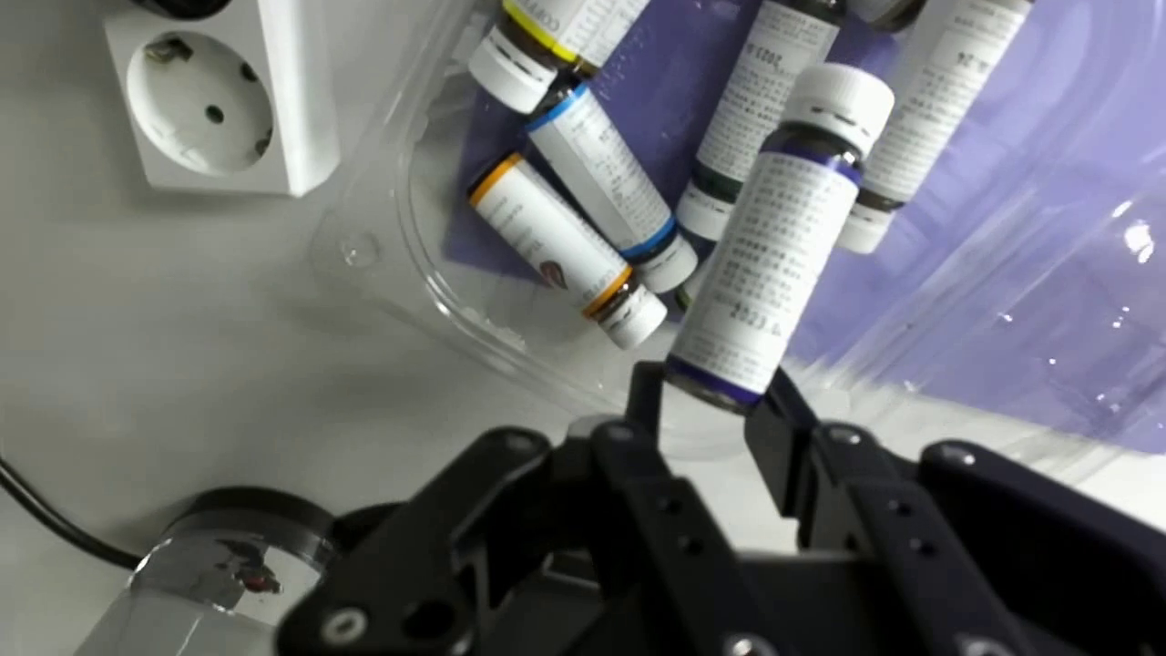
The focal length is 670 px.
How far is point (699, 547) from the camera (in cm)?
8.9
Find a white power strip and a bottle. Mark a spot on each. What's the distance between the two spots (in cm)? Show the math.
White power strip: at (224, 74), depth ≈ 20.5 cm
Bottle: at (799, 192), depth ≈ 14.8 cm
Difference across the image ≈ 16.5 cm
Depth difference = 20.5 − 14.8 = 5.7 cm
Distance = √(difference across the image² + depth difference²) = √(16.5² + 5.7²) = 17.5 cm
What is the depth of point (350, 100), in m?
0.227
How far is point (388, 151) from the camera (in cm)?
23.6
